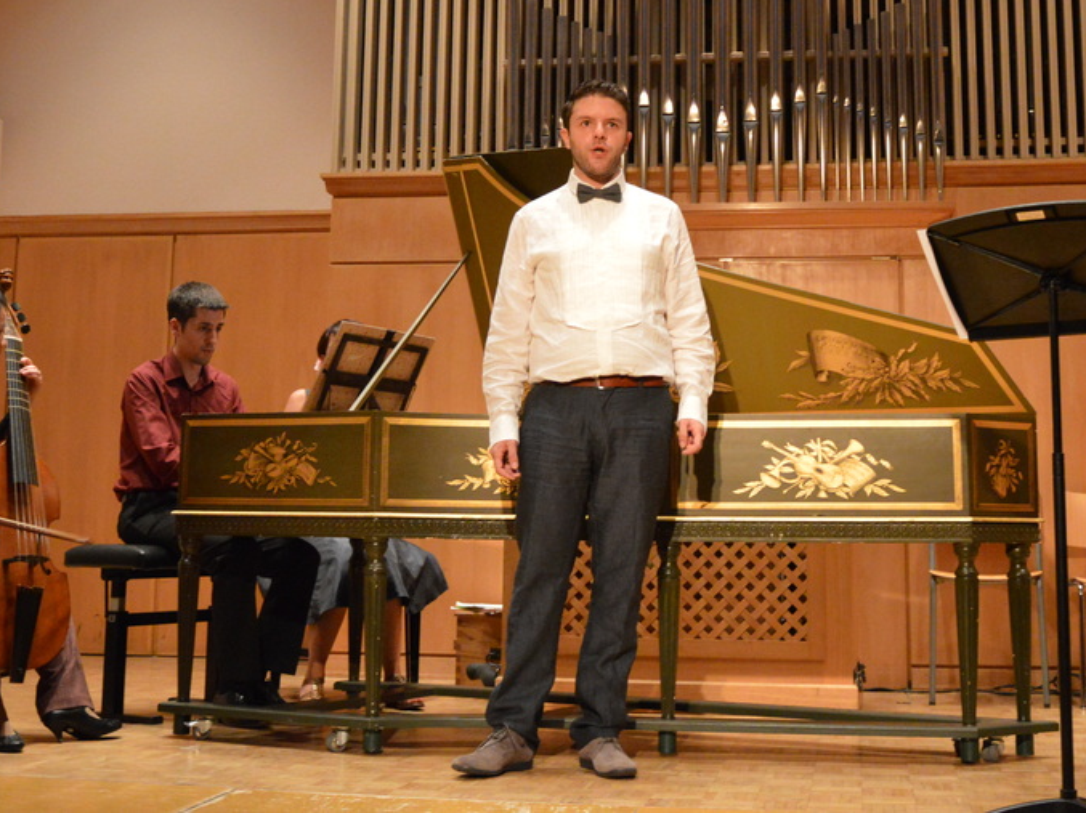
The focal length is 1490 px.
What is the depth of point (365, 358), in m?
4.20
